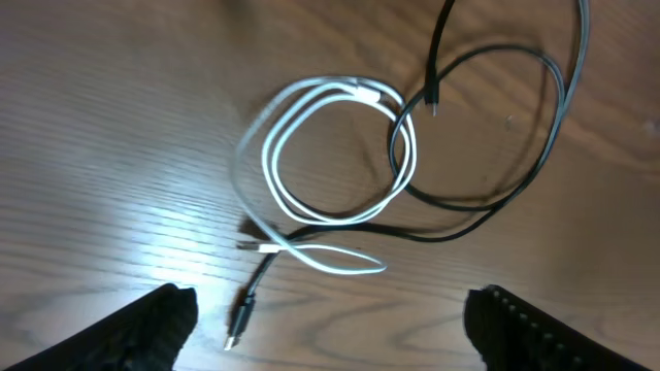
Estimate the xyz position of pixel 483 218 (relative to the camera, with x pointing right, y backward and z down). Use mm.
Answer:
(131, -290, 29)

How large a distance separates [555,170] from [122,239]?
354 mm

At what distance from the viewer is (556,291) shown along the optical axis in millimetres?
383

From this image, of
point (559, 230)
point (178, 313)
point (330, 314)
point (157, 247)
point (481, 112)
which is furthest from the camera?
point (559, 230)

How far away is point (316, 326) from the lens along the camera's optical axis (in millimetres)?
288

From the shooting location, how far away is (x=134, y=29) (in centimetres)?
17.0

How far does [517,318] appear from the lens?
7.7 cm

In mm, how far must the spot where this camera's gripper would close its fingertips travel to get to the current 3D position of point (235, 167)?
141

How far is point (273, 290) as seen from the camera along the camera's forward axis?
0.853ft

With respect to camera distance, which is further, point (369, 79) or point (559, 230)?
point (559, 230)

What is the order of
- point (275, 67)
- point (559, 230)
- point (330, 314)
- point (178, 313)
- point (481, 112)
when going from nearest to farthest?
1. point (178, 313)
2. point (275, 67)
3. point (481, 112)
4. point (330, 314)
5. point (559, 230)

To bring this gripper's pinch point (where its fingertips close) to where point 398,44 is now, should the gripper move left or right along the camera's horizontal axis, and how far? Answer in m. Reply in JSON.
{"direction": "right", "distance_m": 0.044}

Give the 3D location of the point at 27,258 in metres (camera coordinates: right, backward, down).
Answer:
(-0.181, -0.196, 0.043)

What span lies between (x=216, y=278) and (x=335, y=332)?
12.2 centimetres

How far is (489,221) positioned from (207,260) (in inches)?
9.52

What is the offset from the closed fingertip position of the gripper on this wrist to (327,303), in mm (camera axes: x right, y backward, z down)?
(-3, -187, 65)

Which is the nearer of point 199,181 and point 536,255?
point 199,181

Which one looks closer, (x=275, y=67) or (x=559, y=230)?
(x=275, y=67)

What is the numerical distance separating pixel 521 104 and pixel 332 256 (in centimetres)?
19.3

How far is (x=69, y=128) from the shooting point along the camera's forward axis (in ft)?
0.584

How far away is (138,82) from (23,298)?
0.153m

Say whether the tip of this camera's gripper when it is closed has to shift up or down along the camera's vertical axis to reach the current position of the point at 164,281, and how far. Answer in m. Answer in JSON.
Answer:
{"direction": "down", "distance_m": 0.032}

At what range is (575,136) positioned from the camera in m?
0.298

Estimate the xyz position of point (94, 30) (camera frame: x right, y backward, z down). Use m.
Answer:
(-0.119, -0.166, -0.078)

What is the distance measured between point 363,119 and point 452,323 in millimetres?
244

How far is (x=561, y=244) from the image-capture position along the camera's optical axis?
0.352m

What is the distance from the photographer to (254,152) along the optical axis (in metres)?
0.214
